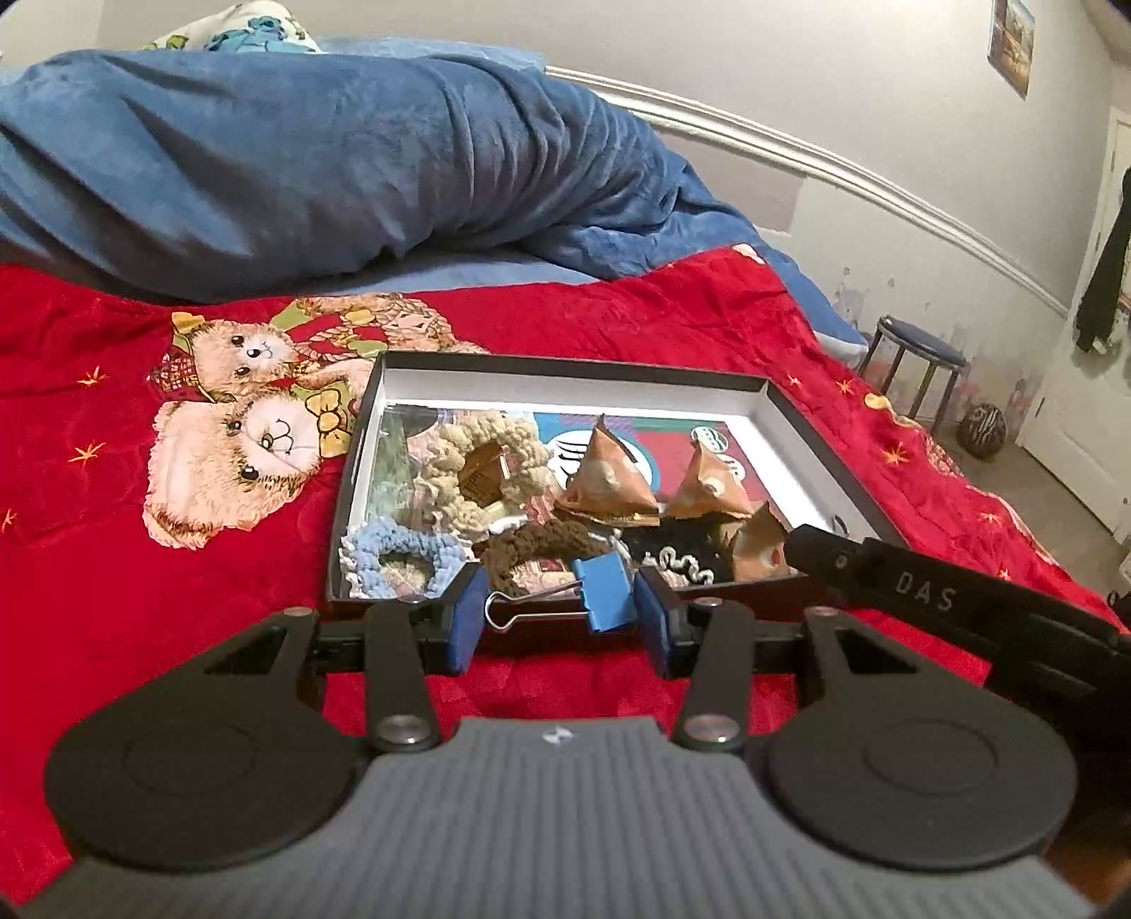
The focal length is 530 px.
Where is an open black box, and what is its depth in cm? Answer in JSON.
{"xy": [813, 452], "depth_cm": 37.5}
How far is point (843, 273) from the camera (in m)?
1.369
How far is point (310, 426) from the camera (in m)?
0.338
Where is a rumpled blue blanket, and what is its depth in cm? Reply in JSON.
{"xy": [319, 156], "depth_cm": 44.4}
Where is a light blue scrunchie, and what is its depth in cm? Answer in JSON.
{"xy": [396, 555], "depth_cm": 25.5}
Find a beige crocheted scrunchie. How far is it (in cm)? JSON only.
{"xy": [488, 460], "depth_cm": 26.6}
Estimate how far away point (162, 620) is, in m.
0.189
